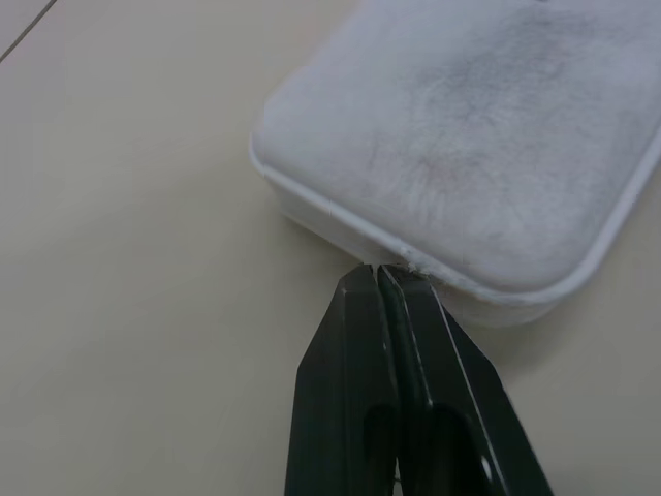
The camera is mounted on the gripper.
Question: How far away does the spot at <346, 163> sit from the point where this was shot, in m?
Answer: 0.094

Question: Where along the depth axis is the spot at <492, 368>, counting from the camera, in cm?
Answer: 6.3

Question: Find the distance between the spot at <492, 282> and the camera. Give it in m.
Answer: 0.081

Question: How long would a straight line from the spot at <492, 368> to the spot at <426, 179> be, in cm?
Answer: 4.2

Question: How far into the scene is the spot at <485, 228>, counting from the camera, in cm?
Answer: 8.1

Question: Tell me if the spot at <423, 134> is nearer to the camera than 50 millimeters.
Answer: No.

